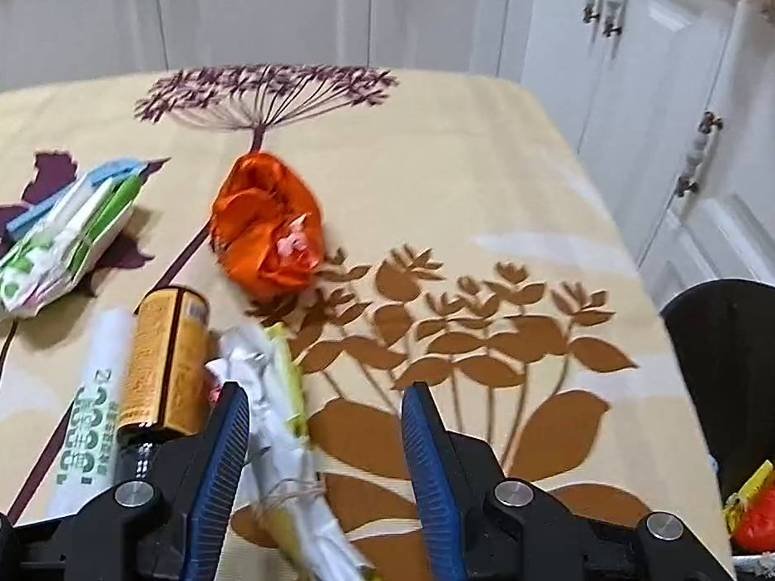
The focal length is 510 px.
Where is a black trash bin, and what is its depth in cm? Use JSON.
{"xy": [765, 355], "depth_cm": 29.3}
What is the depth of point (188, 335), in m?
0.153
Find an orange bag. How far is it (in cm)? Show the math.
Pixel: (266, 234)
Endpoints: (226, 270), (305, 186)
Size in pixels = sqrt((305 - 226)^2 + (270 - 186)^2) = 115 px
True size ≈ 4.3 cm
Distance = focal length * true size / size in pixels = 510 * 4.3 / 115 = 19.1 cm
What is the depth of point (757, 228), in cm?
41.3
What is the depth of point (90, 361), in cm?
15.5
